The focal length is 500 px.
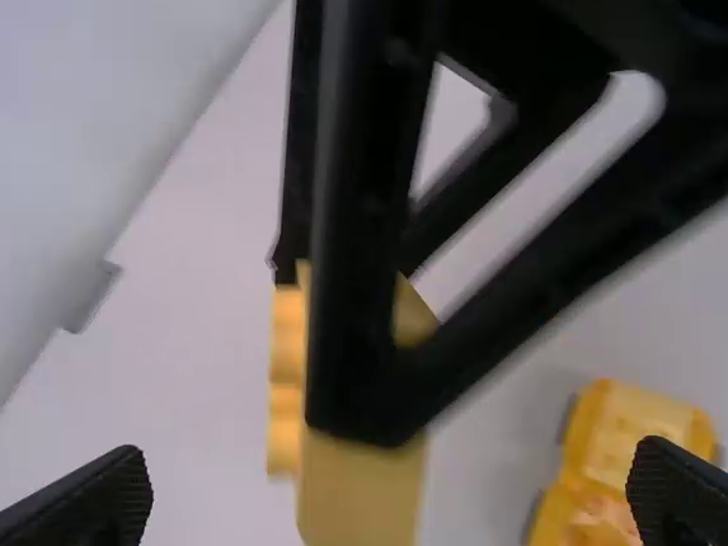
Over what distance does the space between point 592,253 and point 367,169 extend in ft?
0.10

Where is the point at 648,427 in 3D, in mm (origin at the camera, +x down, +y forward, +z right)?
(63, 194, 117)

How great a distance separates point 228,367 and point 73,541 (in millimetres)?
269

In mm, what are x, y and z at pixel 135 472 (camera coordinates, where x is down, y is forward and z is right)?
(37, 91, -42)

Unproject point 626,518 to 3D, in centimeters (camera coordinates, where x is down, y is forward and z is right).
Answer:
(10.1, 19.4, 10.8)

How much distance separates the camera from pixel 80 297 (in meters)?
0.46

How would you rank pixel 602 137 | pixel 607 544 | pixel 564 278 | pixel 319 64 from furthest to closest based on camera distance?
pixel 602 137 > pixel 607 544 > pixel 319 64 > pixel 564 278

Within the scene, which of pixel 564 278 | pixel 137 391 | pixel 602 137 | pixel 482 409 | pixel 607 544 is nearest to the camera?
pixel 564 278

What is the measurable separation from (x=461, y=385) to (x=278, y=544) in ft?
0.83

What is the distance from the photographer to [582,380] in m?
0.25

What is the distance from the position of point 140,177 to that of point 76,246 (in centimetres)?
8.7

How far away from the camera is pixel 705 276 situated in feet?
0.83

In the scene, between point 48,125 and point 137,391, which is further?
point 48,125

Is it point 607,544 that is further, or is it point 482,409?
point 482,409

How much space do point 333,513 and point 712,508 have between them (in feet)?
0.18

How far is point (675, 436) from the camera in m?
0.19

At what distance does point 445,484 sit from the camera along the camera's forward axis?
250 mm

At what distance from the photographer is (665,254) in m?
0.27

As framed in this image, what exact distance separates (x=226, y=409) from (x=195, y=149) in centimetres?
26.4

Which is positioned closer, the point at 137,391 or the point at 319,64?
the point at 319,64

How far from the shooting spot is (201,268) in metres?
0.39

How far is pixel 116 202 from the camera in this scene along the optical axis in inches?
18.50

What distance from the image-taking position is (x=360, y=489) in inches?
2.95
